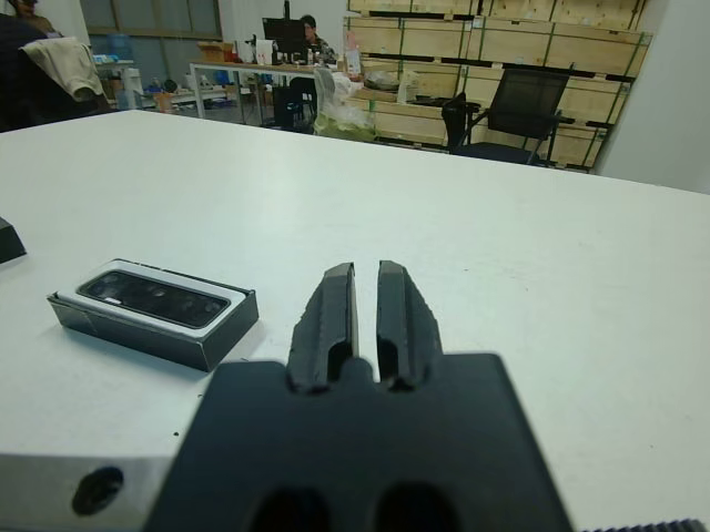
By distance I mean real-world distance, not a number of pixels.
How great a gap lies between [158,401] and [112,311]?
58 mm

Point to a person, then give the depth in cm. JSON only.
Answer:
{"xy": [311, 28], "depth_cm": 333.8}

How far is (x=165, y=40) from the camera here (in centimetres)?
372.7

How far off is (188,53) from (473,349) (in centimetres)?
518.7

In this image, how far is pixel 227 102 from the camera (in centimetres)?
388.2

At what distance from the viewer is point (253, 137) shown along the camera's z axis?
625 millimetres

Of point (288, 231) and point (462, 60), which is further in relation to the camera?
point (462, 60)

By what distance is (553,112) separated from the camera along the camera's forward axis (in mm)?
2009

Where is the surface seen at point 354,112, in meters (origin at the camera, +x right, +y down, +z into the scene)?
(-0.093, -1.295, 2.479)

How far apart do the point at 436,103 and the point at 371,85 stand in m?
0.615

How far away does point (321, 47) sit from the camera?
3383 mm

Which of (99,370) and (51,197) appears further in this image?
(51,197)

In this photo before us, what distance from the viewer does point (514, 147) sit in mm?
2125

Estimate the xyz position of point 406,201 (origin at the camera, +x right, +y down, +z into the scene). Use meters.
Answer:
(0.049, -0.102, 0.404)

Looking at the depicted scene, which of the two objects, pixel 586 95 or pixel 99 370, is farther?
pixel 586 95

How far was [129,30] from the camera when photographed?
11.273 ft

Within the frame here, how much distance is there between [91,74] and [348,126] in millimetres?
1493

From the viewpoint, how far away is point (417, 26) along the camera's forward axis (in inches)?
96.89

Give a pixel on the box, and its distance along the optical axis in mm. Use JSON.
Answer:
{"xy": [164, 335], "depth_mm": 169}
